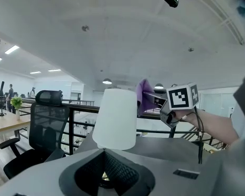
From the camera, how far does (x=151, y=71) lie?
16.099 feet

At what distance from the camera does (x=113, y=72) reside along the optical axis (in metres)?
5.39

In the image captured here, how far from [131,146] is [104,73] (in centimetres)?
575.2

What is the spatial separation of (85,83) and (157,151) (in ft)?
16.84

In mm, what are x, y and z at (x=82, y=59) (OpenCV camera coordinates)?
(-1871, -1926, 3408)

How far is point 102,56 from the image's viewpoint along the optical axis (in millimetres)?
3739

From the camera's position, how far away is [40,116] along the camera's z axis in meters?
0.53

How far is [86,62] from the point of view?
3935mm

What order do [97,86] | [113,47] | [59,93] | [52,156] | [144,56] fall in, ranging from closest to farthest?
[52,156], [59,93], [113,47], [144,56], [97,86]

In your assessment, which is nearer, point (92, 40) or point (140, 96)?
point (140, 96)

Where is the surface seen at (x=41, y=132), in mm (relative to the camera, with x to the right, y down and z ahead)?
(-817, 338, 491)

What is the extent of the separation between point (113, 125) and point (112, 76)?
234.25 inches

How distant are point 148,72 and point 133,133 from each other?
540.0cm

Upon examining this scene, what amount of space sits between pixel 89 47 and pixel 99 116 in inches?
150.38

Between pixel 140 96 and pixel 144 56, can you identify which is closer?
pixel 140 96

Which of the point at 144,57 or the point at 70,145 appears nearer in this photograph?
the point at 70,145

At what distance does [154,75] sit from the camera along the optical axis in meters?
5.37

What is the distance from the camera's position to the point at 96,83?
262.65 inches

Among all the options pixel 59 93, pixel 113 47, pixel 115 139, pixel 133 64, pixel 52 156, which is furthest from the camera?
pixel 133 64

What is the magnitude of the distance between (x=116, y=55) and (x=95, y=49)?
102.0cm

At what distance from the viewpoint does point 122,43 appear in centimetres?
297.4

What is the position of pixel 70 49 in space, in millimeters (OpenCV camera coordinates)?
(-1810, -1917, 2358)

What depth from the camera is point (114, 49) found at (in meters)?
3.32
